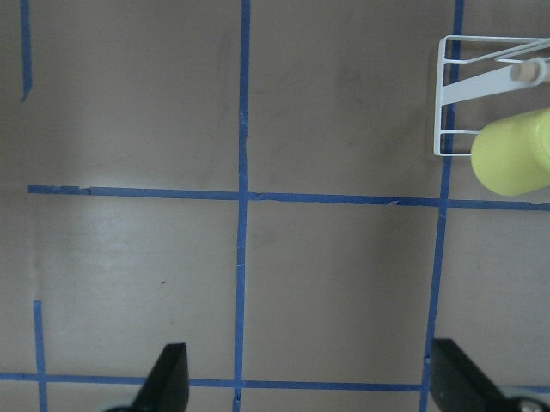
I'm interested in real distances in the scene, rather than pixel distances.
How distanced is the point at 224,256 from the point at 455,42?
1.187ft

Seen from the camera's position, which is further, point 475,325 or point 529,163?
point 475,325

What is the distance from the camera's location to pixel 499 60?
1.472ft

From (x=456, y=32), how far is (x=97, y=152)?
43.1 centimetres

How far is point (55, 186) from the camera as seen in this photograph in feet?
1.533

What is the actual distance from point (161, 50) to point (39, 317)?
13.93 inches

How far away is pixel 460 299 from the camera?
1.623 ft

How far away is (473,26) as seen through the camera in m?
0.447

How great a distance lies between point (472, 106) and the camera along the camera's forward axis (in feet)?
1.509

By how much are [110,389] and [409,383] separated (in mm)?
380

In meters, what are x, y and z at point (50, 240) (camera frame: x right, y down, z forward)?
(-0.270, 0.042, 0.476)

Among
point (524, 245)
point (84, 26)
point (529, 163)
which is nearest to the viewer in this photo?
point (529, 163)

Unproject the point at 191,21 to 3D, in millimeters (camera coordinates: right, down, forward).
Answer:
(-95, -205, 444)

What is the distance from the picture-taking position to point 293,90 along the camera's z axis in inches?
17.96

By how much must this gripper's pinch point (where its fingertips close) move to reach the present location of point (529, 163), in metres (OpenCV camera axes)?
(0.197, -0.093, 0.169)

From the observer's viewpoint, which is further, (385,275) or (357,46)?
(385,275)

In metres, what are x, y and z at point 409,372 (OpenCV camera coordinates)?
(0.169, 0.211, 0.508)

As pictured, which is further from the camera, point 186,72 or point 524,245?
point 524,245

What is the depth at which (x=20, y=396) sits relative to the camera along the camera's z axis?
504 millimetres

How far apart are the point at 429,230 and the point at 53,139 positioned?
45.4 cm

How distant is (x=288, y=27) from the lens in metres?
0.446

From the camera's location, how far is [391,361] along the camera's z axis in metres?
0.505

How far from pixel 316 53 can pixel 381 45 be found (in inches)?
2.88

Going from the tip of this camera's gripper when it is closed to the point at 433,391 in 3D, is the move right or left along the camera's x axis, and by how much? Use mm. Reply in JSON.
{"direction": "right", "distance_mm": 45}

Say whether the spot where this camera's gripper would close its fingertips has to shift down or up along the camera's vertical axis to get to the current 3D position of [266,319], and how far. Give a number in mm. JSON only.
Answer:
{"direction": "down", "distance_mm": 83}

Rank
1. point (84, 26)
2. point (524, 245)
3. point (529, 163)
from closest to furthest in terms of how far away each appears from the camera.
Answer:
point (529, 163)
point (84, 26)
point (524, 245)

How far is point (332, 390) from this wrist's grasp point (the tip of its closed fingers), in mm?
397
